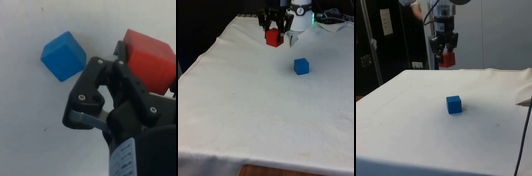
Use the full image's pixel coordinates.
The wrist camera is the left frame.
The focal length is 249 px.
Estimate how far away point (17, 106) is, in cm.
47.8
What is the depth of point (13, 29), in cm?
39.5
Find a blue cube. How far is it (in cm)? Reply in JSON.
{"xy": [64, 56], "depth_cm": 37.3}
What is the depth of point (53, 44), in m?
0.39
